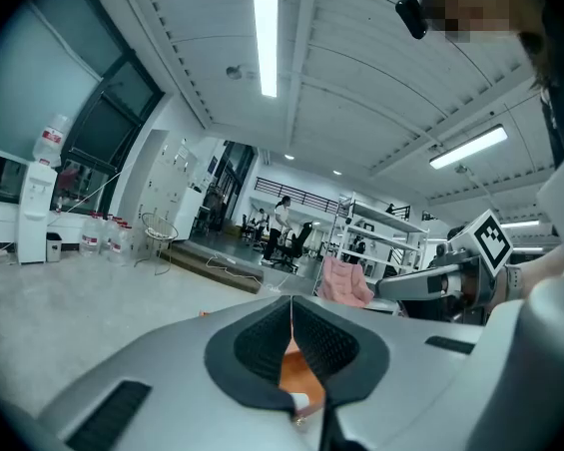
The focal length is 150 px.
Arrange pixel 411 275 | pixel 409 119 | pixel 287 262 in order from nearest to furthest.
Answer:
pixel 411 275
pixel 409 119
pixel 287 262

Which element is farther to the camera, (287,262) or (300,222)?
(300,222)

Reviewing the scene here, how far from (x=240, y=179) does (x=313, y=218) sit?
2.90m

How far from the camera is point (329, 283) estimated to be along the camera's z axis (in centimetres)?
176.0

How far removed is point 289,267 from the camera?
3.39 meters

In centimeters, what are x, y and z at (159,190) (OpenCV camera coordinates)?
(-182.1, -51.7, 187.4)

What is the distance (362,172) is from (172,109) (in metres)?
3.91

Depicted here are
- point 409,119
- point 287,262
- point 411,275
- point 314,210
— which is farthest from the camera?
point 314,210

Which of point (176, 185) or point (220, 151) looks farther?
point (220, 151)

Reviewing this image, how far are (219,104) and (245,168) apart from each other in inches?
108.88

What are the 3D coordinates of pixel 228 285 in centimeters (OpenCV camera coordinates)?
(-84.0, 93.6, 219.7)

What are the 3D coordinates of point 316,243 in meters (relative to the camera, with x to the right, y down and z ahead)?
(1.253, 0.669, 5.305)

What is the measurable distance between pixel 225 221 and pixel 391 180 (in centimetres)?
505.2

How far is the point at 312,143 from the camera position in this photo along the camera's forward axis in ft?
9.31

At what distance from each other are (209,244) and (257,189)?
2527mm

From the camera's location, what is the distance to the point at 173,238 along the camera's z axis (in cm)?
186.3

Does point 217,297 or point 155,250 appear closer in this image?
point 217,297

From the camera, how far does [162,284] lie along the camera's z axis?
4.889ft

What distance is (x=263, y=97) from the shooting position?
197.0 centimetres

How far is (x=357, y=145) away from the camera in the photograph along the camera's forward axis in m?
2.40

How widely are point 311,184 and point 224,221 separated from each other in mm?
3252

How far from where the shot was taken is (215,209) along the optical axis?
170.97 inches

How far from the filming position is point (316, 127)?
2337 mm
